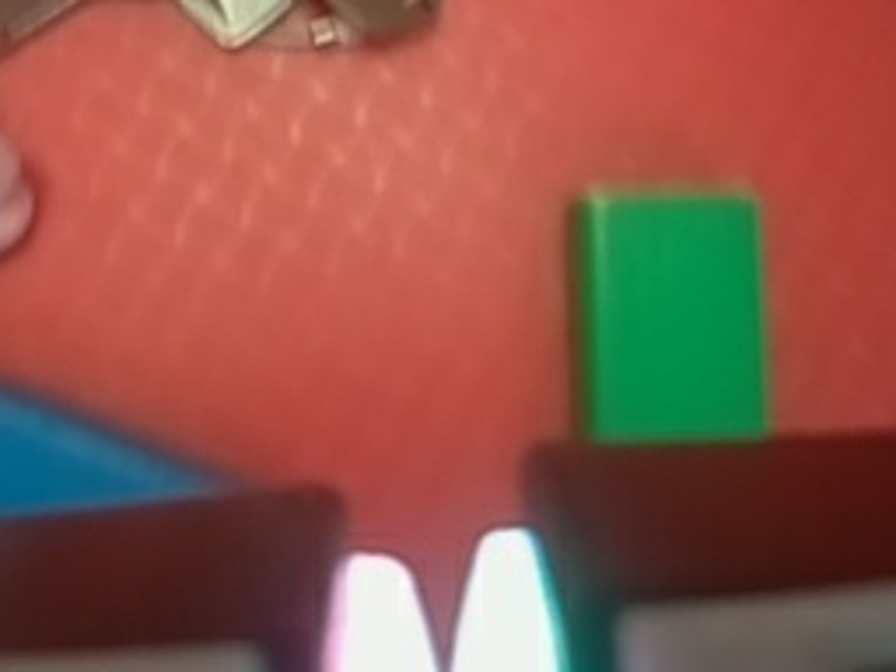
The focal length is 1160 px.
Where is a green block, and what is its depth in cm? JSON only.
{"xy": [670, 306], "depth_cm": 18.1}
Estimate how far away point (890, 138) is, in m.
0.204
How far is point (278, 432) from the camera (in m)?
0.188
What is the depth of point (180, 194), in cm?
19.1
